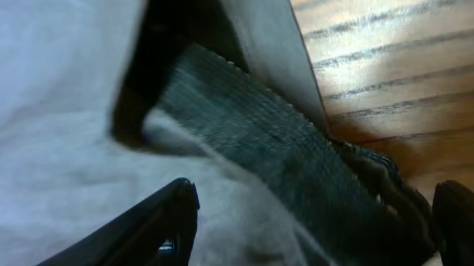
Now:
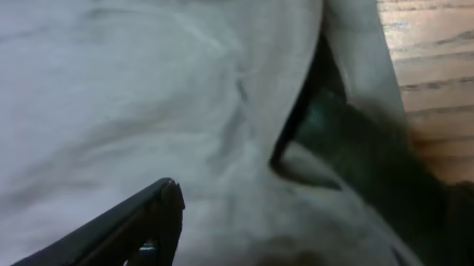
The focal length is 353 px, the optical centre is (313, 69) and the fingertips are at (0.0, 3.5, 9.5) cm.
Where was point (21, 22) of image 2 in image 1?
out of view
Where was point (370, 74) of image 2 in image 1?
[269, 25]
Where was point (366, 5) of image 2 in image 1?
out of view
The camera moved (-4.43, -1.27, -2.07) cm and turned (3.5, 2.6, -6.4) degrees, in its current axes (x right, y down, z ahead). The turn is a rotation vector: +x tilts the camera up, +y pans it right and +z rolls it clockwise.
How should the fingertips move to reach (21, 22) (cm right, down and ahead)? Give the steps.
Match in image 1: out of view, so can't triangulate
Depth by eye ≈ 18.9 cm
Right of the camera ≈ -15.9 cm
Down from the camera ≈ -2.6 cm
Offset = (right, down, depth) − fingertips = (-15.9, -2.6, 18.9) − (0.0, 3.5, 9.5) = (-15.9, -6.1, 9.4) cm
Between the fingers? no
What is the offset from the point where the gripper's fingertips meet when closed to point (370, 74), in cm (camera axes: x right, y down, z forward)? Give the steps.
Match in image 1: (269, 25)
Lens distortion: small
Corrected for the turn = (269, 25) rotated by (-3.5, -2.6, 6.4) degrees = (257, 41)
Parallax in x = 257 − 370 = -113 px
Pixels from centre = 257 − 313 = -56 px
Depth = (focal length × move right − pixels from centre × move ahead) / parallax = (353 × (-4.43) − (-56) × (-2.07)) / (-113) = (-1563.79 − 115.92) / (-113) = -1679.71 / (-113) = 14.9 cm
Right of the camera = (x − centre x) × depth / focal length = (370 − 313) × 14.9 / 353 = 2.4 cm
Down from the camera = (y − centre y) × depth / focal length = (74 − 69) × 14.9 / 353 = 0.2 cm
Offset = (right, down, depth) − fingertips = (2.4, 0.2, 14.9) − (0.0, 3.5, 9.5) = (2.4, -3.3, 5.4) cm
Between the fingers? no
